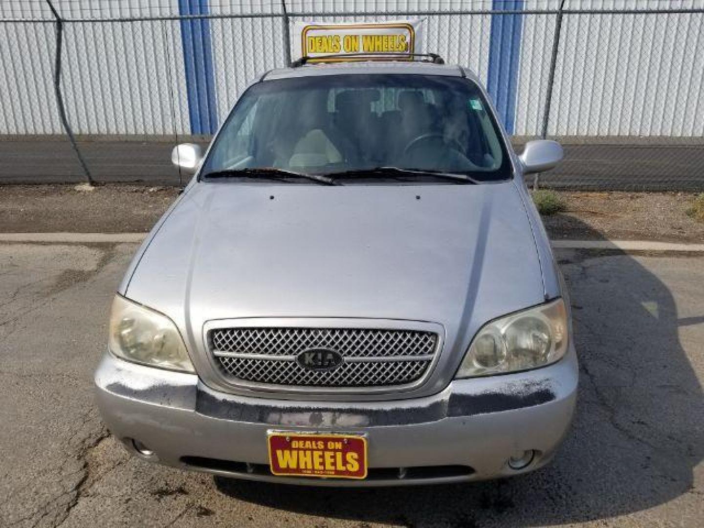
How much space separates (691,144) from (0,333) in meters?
10.8

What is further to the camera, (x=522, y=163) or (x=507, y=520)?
(x=522, y=163)

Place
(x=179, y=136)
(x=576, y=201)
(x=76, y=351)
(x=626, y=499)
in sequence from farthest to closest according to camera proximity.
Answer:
1. (x=179, y=136)
2. (x=576, y=201)
3. (x=76, y=351)
4. (x=626, y=499)

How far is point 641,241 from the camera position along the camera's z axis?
6156 mm

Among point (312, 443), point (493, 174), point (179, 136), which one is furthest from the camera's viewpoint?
point (179, 136)

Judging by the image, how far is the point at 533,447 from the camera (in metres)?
2.23

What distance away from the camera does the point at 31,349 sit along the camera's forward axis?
4.10 m

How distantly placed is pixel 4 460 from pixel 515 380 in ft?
7.67

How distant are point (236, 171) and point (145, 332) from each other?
4.06ft

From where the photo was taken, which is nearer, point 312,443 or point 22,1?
point 312,443

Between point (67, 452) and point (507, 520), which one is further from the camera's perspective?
point (67, 452)

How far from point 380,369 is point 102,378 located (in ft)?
3.45

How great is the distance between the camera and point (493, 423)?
215cm

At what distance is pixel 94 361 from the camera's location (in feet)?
12.9

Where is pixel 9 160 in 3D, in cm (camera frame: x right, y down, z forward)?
(-558, -168, 1050)

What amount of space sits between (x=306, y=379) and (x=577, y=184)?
22.6 ft

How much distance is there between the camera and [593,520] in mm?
2523

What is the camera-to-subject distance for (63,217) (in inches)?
289

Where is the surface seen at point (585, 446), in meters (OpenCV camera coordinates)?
(1.09, 0.85, 3.00)

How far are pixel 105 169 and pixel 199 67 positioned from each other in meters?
4.86

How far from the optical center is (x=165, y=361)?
235 cm

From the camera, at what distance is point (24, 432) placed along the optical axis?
319 cm

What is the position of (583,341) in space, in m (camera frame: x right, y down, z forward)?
(1.45, 0.48, 4.03)
